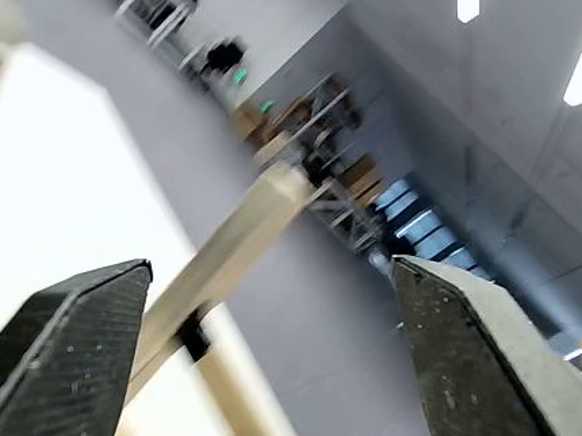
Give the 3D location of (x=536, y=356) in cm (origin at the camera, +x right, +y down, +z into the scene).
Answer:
(3.5, 2.0, 6.0)

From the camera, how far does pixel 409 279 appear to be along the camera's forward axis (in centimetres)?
9.3

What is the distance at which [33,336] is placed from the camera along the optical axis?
5.8cm

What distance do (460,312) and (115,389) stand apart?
68 millimetres

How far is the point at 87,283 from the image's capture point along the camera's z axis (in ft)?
0.23

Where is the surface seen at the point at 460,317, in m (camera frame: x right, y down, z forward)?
(0.028, 0.017, 0.069)

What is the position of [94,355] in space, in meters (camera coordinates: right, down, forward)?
(-0.035, 0.025, 0.070)

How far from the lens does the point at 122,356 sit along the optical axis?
83 millimetres

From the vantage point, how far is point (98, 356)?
2.82 inches

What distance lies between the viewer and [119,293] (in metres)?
0.08

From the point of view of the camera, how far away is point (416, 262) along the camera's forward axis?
0.09 metres

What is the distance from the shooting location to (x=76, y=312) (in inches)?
2.52

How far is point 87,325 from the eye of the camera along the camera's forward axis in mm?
68
